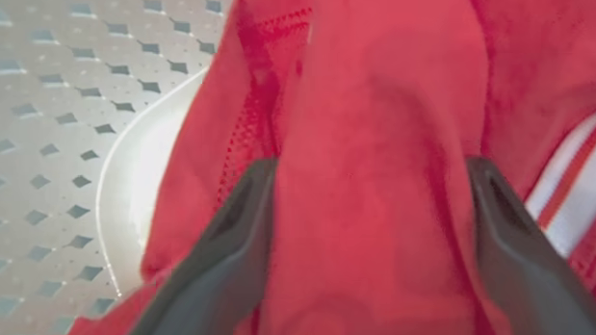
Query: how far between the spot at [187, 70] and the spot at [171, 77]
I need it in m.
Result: about 0.006 metres
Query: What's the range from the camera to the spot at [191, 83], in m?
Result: about 0.181 metres
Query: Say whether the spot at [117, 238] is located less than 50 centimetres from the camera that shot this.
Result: yes
